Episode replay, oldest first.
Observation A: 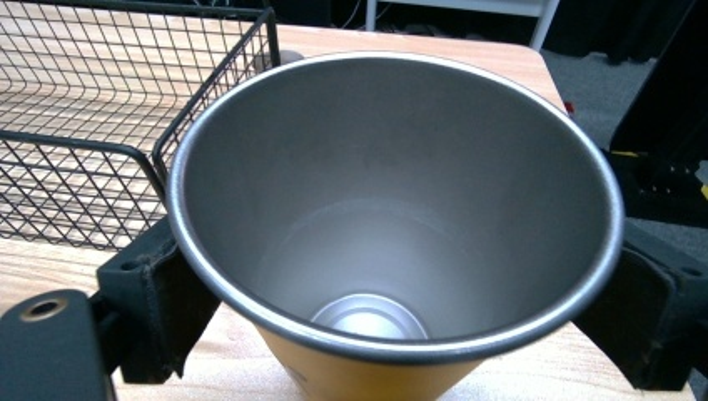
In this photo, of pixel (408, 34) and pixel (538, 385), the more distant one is pixel (408, 34).
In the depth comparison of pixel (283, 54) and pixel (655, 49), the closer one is pixel (283, 54).
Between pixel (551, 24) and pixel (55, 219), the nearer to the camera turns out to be pixel (55, 219).
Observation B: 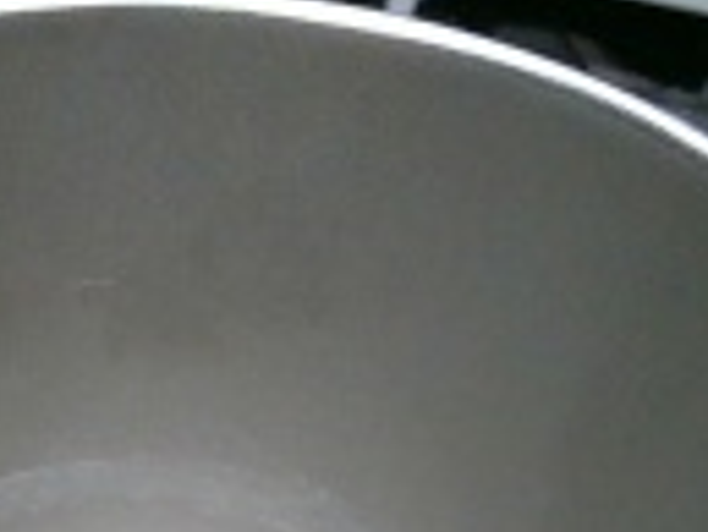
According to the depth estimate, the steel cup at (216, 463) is 0.12 metres from the camera.
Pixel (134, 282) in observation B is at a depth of 0.11 metres.
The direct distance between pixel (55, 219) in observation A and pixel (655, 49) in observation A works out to 2.27 metres.
